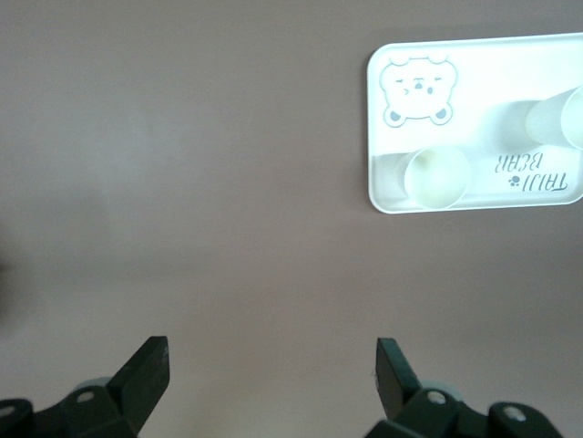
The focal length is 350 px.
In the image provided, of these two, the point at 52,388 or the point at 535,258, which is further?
the point at 52,388

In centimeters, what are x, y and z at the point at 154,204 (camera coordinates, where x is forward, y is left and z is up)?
(50.4, 20.1, 2.6)

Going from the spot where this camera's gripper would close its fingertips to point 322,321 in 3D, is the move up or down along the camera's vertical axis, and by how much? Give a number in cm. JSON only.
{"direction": "down", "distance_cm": 8.9}

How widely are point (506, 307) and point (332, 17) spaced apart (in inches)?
19.14

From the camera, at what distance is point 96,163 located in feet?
1.617

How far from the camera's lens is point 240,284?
0.528m

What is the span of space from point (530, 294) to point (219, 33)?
58.2 centimetres

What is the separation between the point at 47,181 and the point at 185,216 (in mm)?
201

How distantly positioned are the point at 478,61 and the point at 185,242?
1.547ft

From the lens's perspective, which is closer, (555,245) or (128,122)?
(128,122)

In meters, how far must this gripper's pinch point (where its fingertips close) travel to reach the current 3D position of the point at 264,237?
0.353

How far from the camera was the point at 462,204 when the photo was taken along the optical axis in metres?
0.500

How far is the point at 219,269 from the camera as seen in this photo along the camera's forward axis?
20.62 inches

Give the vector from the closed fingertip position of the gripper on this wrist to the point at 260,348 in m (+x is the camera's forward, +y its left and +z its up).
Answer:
(0.386, 0.042, -0.133)

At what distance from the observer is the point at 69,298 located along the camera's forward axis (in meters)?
0.536

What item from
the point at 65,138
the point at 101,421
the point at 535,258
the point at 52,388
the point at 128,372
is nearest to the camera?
the point at 101,421

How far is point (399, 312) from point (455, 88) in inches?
12.91

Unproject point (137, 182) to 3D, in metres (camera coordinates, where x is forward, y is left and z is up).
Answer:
(0.498, 0.223, 0.058)

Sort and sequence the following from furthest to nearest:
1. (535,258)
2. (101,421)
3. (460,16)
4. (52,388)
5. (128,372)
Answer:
(52,388) > (535,258) > (460,16) > (128,372) > (101,421)

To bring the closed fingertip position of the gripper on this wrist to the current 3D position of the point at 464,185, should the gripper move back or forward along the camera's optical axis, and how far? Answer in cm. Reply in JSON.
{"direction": "forward", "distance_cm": 26.6}

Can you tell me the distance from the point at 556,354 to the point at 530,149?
327mm

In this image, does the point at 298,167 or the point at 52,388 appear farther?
the point at 52,388

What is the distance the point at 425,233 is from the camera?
20.13 inches

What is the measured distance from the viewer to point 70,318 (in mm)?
542

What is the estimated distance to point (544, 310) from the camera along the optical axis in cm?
53.6

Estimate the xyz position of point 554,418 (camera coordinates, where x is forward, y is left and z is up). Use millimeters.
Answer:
(576, -426, -320)

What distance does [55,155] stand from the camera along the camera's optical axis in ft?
1.610
